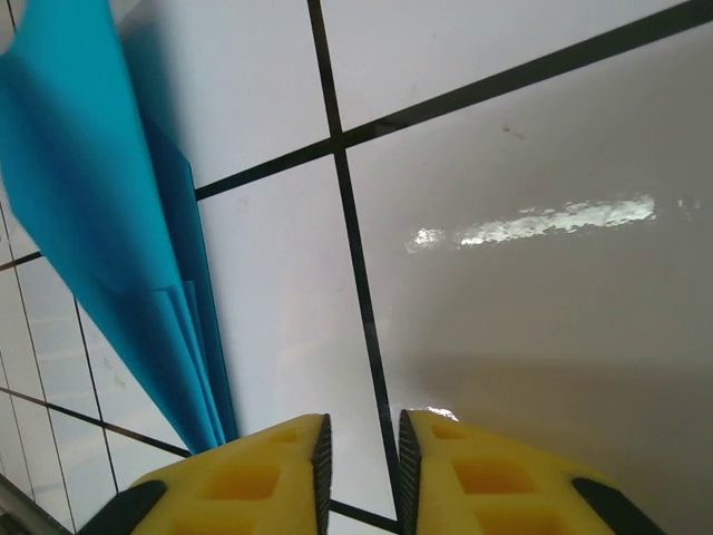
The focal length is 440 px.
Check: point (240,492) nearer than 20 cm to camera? yes
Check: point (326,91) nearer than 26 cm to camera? yes
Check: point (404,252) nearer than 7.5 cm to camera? no
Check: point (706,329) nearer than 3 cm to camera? no
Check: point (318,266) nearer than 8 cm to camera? no
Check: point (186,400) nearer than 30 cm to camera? yes
